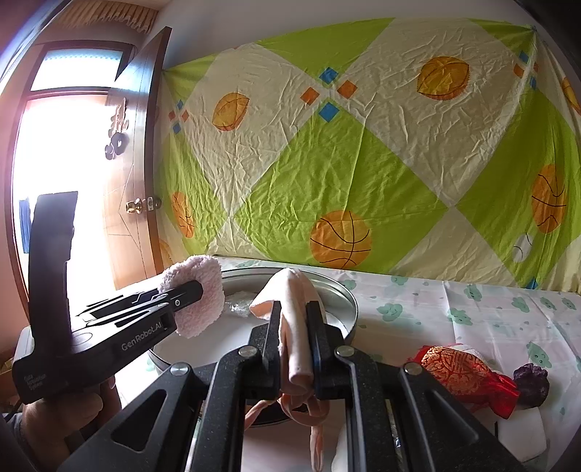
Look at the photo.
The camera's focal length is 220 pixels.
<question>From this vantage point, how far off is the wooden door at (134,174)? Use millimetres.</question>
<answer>Around 735 millimetres.</answer>
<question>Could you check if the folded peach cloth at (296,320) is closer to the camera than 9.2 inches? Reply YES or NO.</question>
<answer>YES</answer>
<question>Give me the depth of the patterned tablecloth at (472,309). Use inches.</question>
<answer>Close to 11.5 inches.</answer>
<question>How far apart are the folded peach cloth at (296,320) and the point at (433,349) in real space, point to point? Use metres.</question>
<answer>Just about 0.151 metres.</answer>
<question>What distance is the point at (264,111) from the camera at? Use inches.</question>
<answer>Maybe 19.2 inches.</answer>
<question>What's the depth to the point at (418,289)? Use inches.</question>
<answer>Approximately 15.8 inches.</answer>
